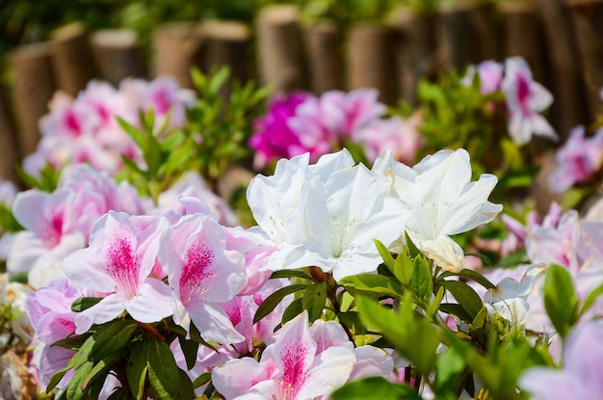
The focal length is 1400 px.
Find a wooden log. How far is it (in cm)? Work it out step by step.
Pixel: (31, 91)
Opposite edges: (27, 154), (34, 44)
Apparent size = √((34 − 27)² + (154 − 44)²) = 110 px
Real size ≈ 19.5 cm
Distance = focal length × real size / apparent size = 1400 × 19.5 / 110 = 248.2 cm
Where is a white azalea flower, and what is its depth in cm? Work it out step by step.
Pixel: (325, 215)
Opposite edges: (248, 196), (400, 232)
Apparent size = √((400 − 248)² + (232 − 196)²) = 156 px
Real size ≈ 8.9 cm
Distance = focal length × real size / apparent size = 1400 × 8.9 / 156 = 79.9 cm
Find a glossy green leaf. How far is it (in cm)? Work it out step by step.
Pixel: (560, 298)
Opposite edges: (555, 264), (564, 336)
Apparent size = √((564 − 555)² + (336 − 264)²) = 73 px
Real size ≈ 3.6 cm
Distance = focal length × real size / apparent size = 1400 × 3.6 / 73 = 69.0 cm
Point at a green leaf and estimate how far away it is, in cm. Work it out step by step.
Pixel: (403, 331)
Opposite edges: (359, 296), (435, 358)
Apparent size = √((435 − 359)² + (358 − 296)²) = 98 px
Real size ≈ 4.6 cm
Distance = focal length × real size / apparent size = 1400 × 4.6 / 98 = 65.7 cm
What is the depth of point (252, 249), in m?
0.810
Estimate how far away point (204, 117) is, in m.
1.394
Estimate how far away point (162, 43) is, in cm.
238.3
